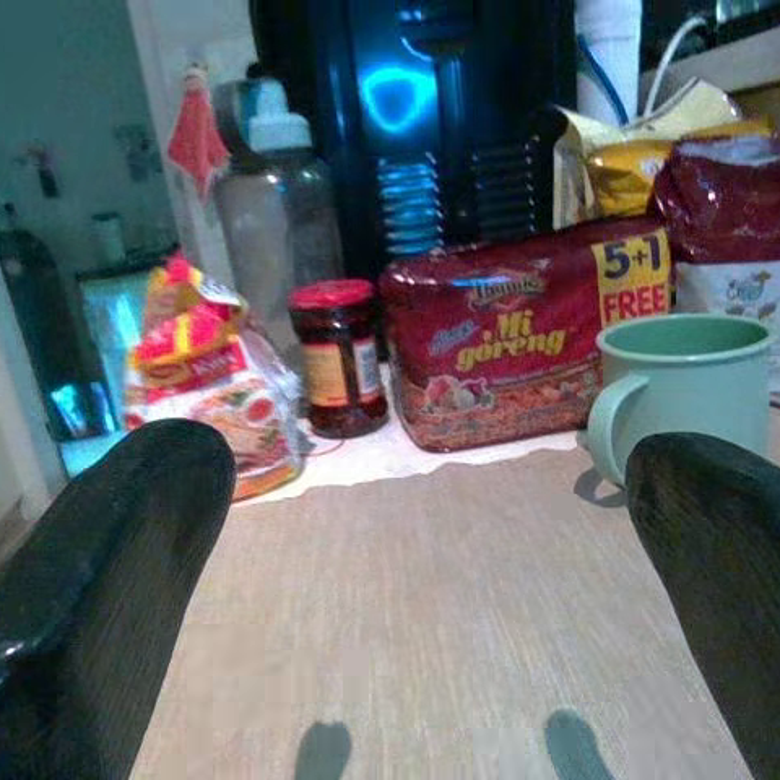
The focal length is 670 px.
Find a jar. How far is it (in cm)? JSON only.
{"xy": [330, 312], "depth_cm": 46.7}
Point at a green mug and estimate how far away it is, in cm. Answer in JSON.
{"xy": [681, 372], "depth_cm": 31.3}
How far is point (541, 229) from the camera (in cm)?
61.8
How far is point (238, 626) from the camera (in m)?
0.302
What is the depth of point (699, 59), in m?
0.582
